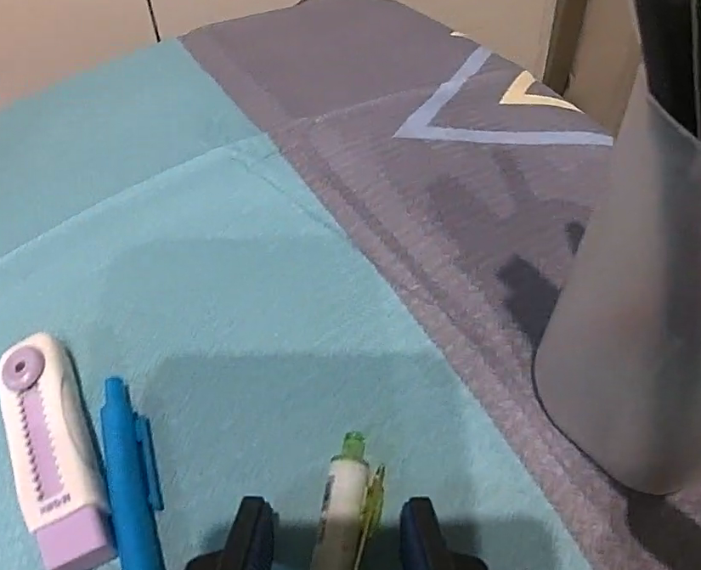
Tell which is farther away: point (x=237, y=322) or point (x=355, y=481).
point (x=237, y=322)
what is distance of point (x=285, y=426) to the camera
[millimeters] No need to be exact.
approx. 138 mm
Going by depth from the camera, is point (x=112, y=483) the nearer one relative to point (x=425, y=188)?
yep
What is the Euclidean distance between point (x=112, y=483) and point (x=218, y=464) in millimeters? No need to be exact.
approx. 30 mm
